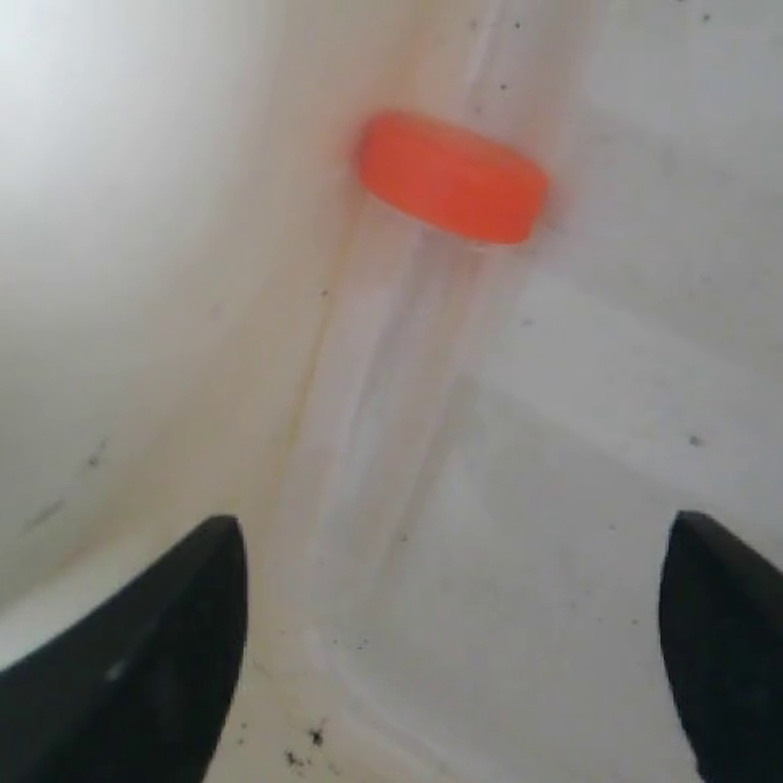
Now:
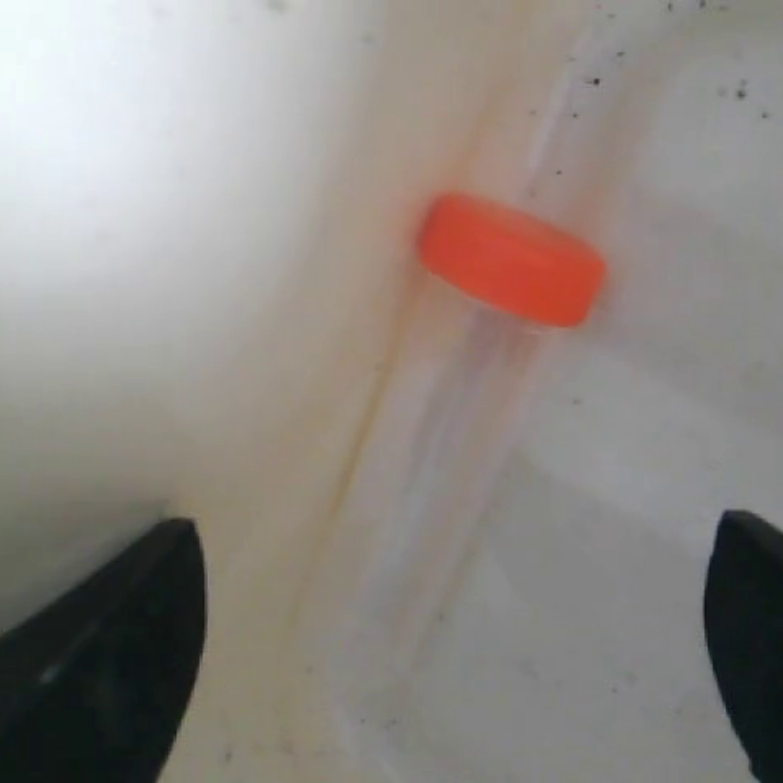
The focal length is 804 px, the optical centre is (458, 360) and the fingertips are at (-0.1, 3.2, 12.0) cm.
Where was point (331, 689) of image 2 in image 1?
[300, 612]
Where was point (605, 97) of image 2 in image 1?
[550, 7]
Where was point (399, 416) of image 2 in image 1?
[350, 341]
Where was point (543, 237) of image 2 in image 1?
[486, 154]
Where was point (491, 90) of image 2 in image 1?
[426, 0]
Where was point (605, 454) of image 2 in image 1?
[556, 374]
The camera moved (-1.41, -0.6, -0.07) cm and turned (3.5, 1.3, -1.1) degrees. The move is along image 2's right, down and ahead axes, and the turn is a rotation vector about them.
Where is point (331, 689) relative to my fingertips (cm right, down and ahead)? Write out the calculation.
Same point in image 1: (300, 612)
Lens distortion: small
With the camera's turn undone = (300, 612) rotated by (-3.5, -1.3, 1.1) degrees = (272, 665)
Disparity in x = 272 − 331 = -59 px
Pixels from centre = 272 − 458 = -186 px
Depth = (focal length × move right − pixels from centre × move ahead) ÷ disparity = (804 × (-1.41) − (-186) × (-0.07)) ÷ (-59) = (-1133.64 − 13.02) ÷ (-59) = -1146.66 ÷ (-59) = 19.4 cm
Right of the camera = (x − centre x) × depth ÷ focal length = (331 − 458) × 19.4 ÷ 804 = -3.1 cm
Down from the camera = (y − centre y) × depth ÷ focal length = (689 − 360) × 19.4 ÷ 804 = 7.9 cm
From the fingertips = (right, down, depth) − fingertips = (-3.1, 7.9, 19.4) − (-0.1, 3.2, 12.0) = (-3.0, 4.7, 7.4) cm
Between the fingers? no
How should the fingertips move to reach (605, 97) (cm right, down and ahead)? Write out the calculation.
Same point in image 1: (550, 7)
Lens distortion: small
With the camera's turn undone = (550, 7) rotated by (-3.5, -1.3, 1.1) degrees = (536, 66)
Disparity in x = 536 − 605 = -69 px
Pixels from centre = 536 − 458 = 78 px
Depth = (focal length × move right − pixels from centre × move ahead) ÷ disparity = (804 × (-1.41) − 78 × (-0.07)) ÷ (-69) = (-1133.64 − (-5.46)) ÷ (-69) = -1128.18 ÷ (-69) = 16.4 cm
Right of the camera = (x − centre x) × depth ÷ focal length = (605 − 458) × 16.4 ÷ 804 = 3.0 cm
Down from the camera = (y − centre y) × depth ÷ focal length = (97 − 360) × 16.4 ÷ 804 = -5.4 cm
From the fingertips = (right, down, depth) − fingertips = (3.0, -5.4, 16.4) − (-0.1, 3.2, 12.0) = (3.1, -8.6, 4.4) cm
Between the fingers? no
